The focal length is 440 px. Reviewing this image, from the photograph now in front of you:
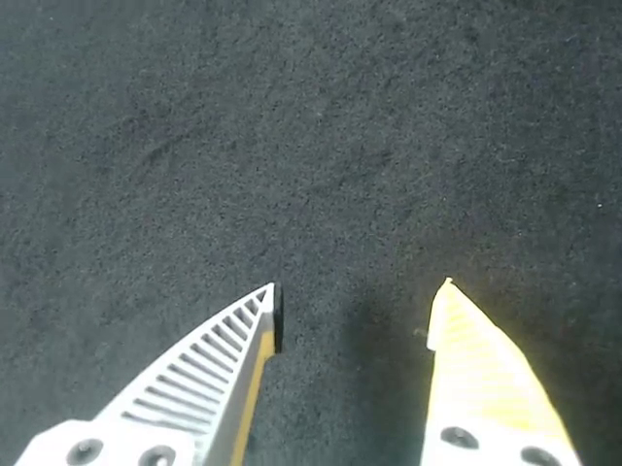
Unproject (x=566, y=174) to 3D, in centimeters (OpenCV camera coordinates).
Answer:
(8.6, -1.7, 14.3)

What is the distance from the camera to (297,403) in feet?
0.482

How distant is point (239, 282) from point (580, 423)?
0.375 feet

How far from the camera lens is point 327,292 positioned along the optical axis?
15.2cm

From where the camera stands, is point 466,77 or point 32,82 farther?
point 32,82

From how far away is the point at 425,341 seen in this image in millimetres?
142

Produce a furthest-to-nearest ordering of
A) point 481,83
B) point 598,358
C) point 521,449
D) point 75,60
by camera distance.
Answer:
point 75,60 > point 481,83 > point 598,358 > point 521,449

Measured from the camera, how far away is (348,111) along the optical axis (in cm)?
16.5

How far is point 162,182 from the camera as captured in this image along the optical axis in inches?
6.94

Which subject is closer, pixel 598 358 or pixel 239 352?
pixel 239 352

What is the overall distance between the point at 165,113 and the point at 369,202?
0.093m

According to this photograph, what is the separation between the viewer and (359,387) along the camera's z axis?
14.3 centimetres

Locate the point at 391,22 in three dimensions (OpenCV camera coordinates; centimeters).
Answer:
(3.4, -7.8, 16.8)

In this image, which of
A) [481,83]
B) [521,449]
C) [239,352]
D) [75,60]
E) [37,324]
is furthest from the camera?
[75,60]

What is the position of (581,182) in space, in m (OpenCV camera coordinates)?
(0.090, -0.015, 0.141)

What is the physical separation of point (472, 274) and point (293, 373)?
0.068m

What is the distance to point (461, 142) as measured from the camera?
0.153 m

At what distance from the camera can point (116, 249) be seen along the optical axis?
0.573 ft

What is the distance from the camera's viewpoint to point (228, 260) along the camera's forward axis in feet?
0.534

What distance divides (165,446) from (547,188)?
0.437ft

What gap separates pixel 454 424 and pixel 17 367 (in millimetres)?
170

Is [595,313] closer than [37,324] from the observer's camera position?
Yes

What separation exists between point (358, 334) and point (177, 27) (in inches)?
5.81
